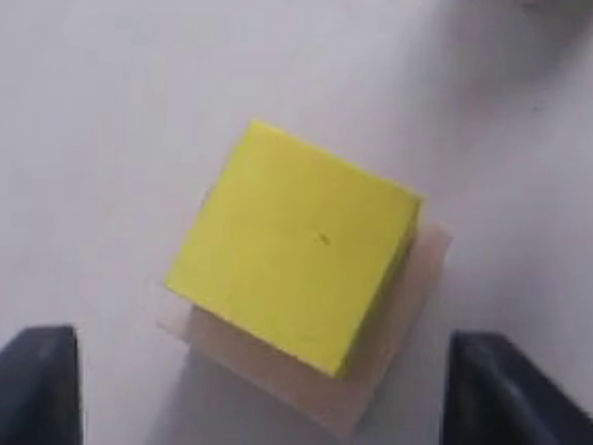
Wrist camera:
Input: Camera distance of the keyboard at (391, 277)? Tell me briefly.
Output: I'd need a view that shows the keyboard, and this one doesn't.
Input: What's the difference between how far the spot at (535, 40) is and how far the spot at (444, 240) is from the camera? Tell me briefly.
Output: Looks like 8.5 centimeters.
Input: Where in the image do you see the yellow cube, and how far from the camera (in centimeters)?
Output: (292, 244), 31.0 centimeters
